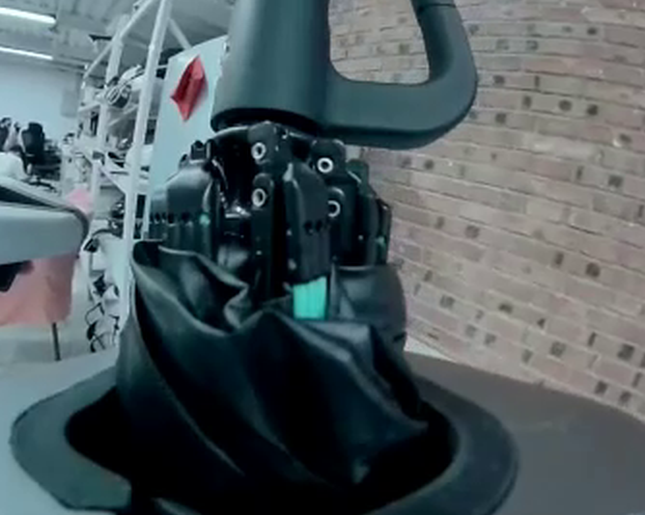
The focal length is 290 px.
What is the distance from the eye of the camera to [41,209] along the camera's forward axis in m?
0.125

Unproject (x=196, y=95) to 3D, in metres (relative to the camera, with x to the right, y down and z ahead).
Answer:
(-0.336, -0.443, 0.669)

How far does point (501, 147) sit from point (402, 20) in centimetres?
61.0

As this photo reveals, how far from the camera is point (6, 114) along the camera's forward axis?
2992 mm

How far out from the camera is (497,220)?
33.78 inches

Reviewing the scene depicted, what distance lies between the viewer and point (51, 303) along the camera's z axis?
1.027m

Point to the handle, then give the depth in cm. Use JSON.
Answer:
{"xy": [342, 0], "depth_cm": 103.7}

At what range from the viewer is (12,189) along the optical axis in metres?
0.133

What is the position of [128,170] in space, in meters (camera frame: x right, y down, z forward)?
(-0.870, -0.377, 1.091)

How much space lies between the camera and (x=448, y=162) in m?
0.919

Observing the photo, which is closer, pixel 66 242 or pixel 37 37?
pixel 66 242

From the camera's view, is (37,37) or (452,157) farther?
(37,37)

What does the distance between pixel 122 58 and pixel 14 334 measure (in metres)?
2.096

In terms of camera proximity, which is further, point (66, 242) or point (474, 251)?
point (474, 251)

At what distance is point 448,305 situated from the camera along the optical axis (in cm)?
97.4

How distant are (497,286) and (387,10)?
1.082m

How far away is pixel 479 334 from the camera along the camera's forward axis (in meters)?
0.921

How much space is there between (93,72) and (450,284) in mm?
3676
